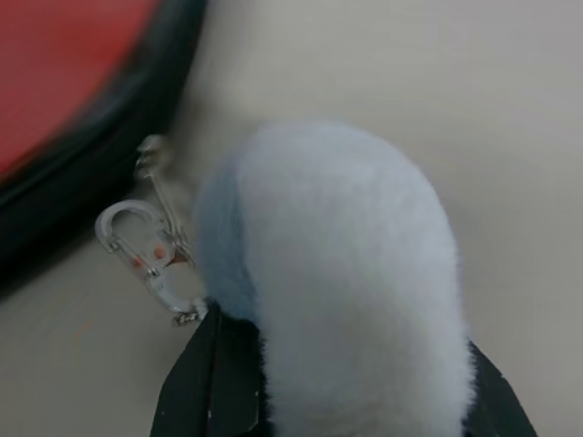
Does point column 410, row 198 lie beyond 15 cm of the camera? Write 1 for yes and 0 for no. 0
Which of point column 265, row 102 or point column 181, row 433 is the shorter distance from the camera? Point column 181, row 433 is the nearer one.
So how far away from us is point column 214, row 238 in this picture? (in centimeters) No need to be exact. Approximately 8 cm.
